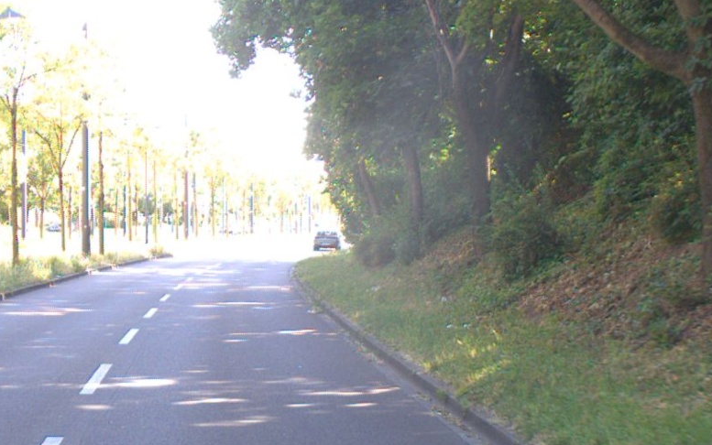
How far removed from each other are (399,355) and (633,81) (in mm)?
6161

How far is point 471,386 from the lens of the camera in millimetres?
13138

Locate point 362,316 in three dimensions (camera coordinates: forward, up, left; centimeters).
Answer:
(2282, -138, -9)

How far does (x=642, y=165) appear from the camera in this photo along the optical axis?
20045mm

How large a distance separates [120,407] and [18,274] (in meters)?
22.2

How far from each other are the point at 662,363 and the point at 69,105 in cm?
3875

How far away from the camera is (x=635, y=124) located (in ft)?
72.4

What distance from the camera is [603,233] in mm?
20191

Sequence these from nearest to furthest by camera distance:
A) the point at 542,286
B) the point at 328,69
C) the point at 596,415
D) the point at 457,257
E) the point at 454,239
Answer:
1. the point at 596,415
2. the point at 542,286
3. the point at 328,69
4. the point at 457,257
5. the point at 454,239

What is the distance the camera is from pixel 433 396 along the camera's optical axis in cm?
1408

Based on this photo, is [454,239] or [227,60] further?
[227,60]

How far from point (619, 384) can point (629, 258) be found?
674 cm

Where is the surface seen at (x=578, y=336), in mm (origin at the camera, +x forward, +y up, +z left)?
(14740, -1061, -2164)

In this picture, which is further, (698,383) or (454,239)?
(454,239)

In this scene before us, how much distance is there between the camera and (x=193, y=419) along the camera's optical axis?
1218cm

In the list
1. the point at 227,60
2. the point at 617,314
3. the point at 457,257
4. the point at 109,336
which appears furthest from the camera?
the point at 227,60

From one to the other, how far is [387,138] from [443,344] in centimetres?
886

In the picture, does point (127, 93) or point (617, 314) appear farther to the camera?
point (127, 93)

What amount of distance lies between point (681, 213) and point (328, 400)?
16.0 feet

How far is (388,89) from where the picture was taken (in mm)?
24856

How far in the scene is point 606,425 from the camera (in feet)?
31.1

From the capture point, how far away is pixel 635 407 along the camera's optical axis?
33.2ft

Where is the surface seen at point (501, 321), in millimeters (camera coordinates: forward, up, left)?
(18285, -1151, -1767)
